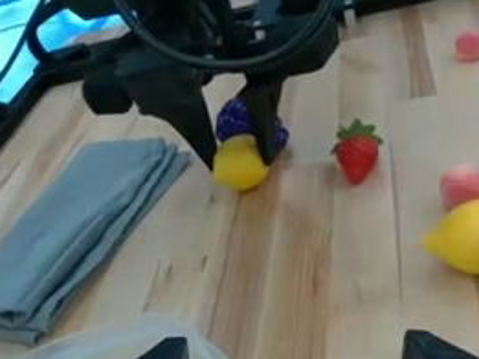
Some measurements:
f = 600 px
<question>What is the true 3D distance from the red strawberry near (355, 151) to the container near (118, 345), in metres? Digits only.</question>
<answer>0.225</answer>
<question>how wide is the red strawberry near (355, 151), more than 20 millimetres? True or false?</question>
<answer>true</answer>
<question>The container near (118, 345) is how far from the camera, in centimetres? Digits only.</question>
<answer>40.2</answer>
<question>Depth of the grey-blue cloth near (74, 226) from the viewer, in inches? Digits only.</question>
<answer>19.3</answer>
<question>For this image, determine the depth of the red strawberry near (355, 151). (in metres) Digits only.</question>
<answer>0.450</answer>
